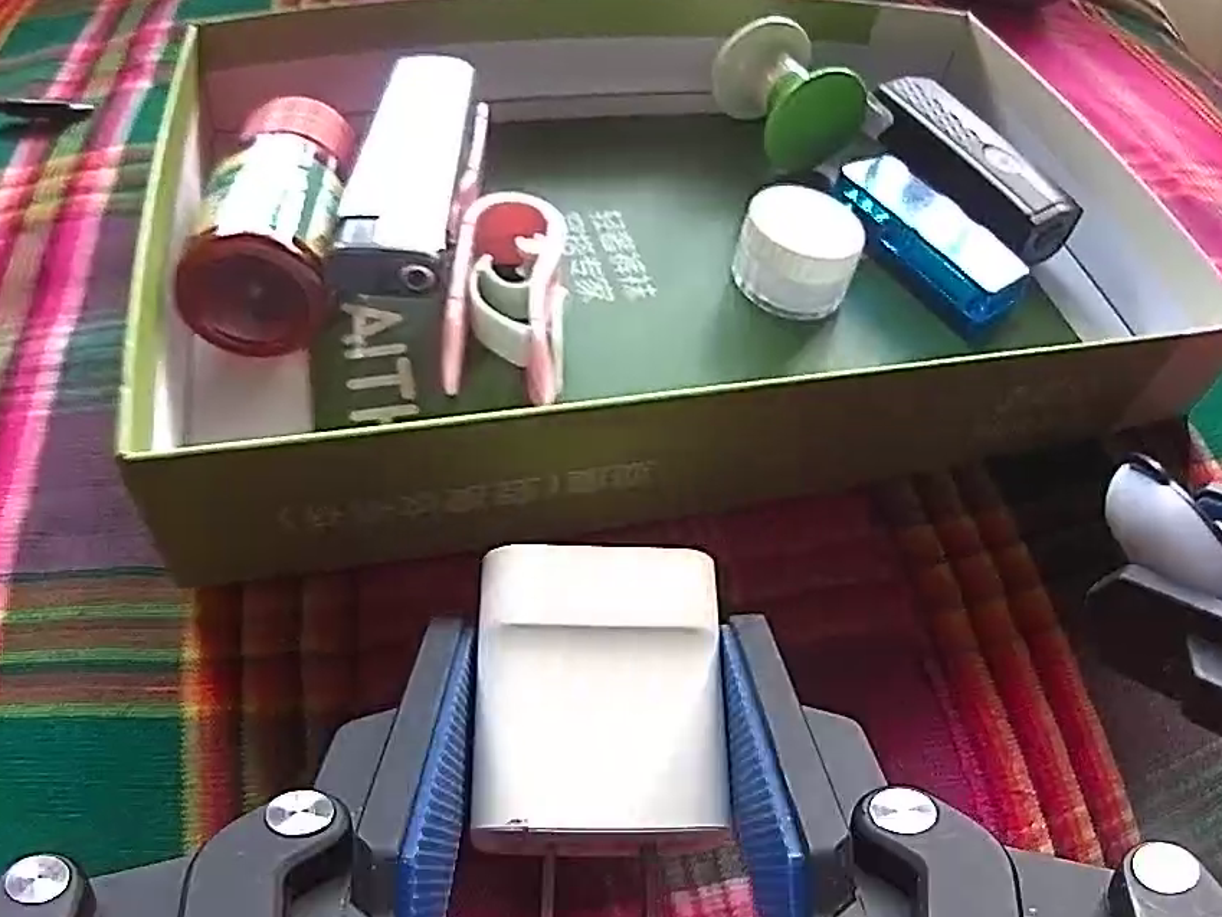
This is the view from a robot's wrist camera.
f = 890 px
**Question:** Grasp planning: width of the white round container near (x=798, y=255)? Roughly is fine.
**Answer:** 27 millimetres

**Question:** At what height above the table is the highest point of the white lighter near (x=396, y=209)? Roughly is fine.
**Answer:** 31 millimetres

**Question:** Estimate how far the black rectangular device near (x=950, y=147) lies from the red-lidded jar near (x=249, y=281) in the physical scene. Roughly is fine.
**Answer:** 179 millimetres

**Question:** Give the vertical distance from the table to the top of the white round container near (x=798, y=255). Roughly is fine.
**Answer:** 22 millimetres

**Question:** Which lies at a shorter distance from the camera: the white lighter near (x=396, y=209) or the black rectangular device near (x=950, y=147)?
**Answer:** the white lighter

